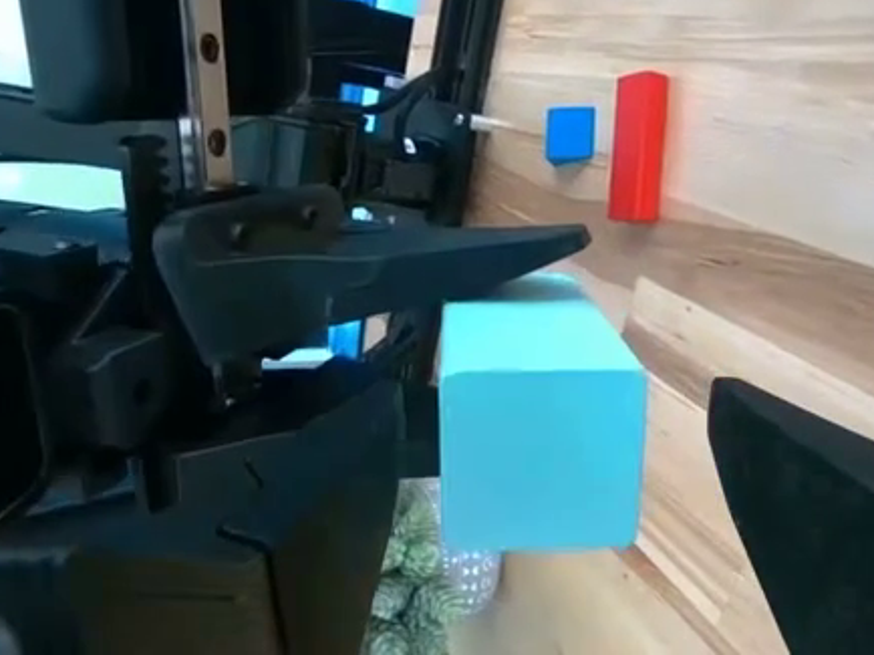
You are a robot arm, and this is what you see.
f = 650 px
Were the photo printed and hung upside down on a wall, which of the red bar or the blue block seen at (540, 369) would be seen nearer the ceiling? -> the blue block
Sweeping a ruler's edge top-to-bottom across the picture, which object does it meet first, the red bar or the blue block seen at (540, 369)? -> the red bar
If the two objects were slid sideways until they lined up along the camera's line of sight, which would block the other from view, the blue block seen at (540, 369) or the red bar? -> the blue block
